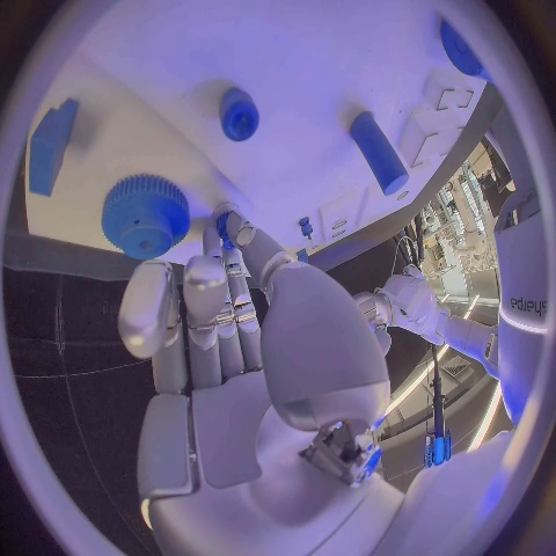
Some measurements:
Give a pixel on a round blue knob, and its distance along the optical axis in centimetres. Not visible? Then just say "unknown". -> (240,115), 4.0 centimeters
